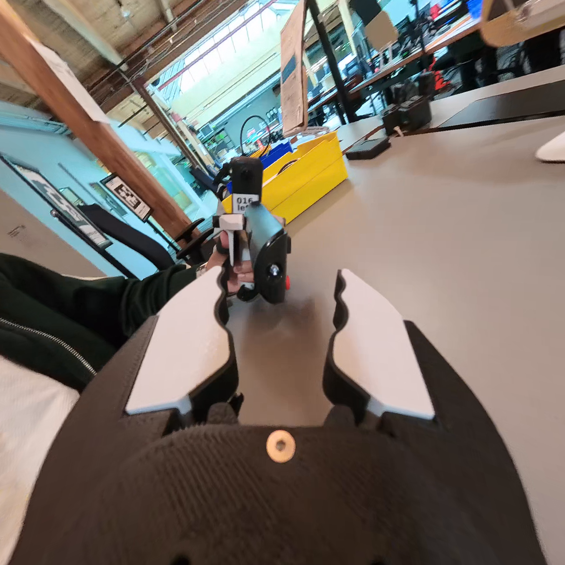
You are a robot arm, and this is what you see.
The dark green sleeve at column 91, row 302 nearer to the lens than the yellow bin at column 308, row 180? Yes.
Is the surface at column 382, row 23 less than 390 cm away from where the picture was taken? Yes.
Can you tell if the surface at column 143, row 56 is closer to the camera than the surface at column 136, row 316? No.
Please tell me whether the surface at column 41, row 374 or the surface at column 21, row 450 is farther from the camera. The surface at column 41, row 374, it's more distant.
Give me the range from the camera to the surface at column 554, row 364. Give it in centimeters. Around 14 cm.
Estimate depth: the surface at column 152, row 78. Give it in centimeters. Close to 475 cm.
